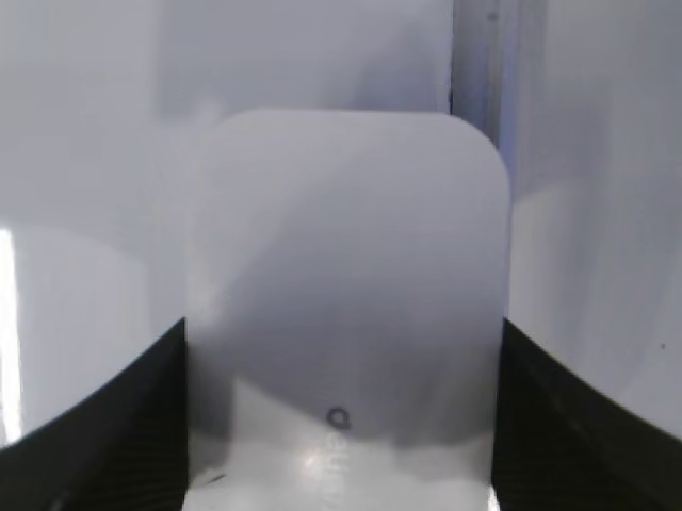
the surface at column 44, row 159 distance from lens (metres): 0.154
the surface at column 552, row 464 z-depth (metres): 0.081
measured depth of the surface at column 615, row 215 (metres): 0.159
